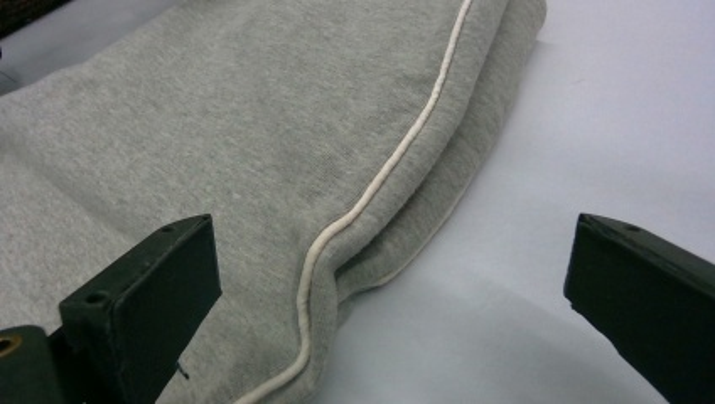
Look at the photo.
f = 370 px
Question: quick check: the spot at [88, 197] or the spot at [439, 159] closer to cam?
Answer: The spot at [439, 159].

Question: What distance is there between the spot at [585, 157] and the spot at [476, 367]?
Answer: About 9.6 cm.

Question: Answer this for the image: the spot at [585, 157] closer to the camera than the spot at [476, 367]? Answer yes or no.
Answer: No.

